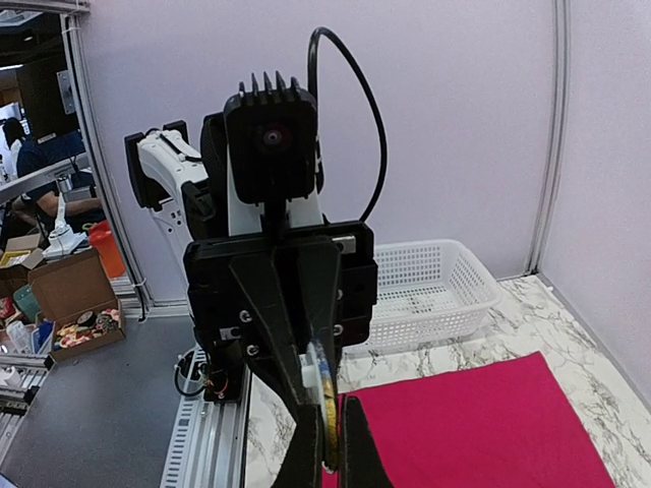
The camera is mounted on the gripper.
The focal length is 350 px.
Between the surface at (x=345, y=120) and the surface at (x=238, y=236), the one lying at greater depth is the surface at (x=345, y=120).
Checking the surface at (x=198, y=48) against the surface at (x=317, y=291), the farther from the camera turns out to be the surface at (x=198, y=48).
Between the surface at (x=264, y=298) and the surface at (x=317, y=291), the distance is 0.022 meters.
